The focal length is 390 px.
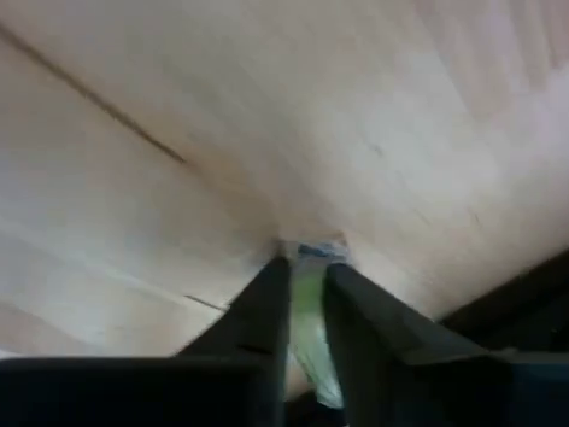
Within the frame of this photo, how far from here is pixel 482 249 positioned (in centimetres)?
12.7

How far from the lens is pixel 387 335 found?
6.4 cm

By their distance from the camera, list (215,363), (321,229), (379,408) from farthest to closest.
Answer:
(321,229)
(379,408)
(215,363)

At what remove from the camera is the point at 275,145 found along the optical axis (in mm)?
82

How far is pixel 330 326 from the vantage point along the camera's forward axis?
9.3cm

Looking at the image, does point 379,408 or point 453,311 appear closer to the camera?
point 379,408

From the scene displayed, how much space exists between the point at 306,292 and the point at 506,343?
0.08 m

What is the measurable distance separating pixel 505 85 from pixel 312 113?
42mm

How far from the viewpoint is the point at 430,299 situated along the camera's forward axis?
0.467 ft

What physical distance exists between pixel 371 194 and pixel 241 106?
0.04 m

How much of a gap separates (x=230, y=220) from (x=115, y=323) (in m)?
0.05

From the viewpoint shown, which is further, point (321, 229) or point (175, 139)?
point (321, 229)

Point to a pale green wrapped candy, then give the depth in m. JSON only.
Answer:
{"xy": [312, 255], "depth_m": 0.109}

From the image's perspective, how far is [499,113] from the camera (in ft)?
0.29

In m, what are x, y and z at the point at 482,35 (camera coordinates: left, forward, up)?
(-0.038, 0.075, 0.034)

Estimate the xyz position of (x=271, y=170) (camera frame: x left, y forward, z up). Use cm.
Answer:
(0.3, 8.6, 0.9)

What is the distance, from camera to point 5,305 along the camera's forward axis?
0.324ft

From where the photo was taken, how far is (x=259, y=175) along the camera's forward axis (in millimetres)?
87
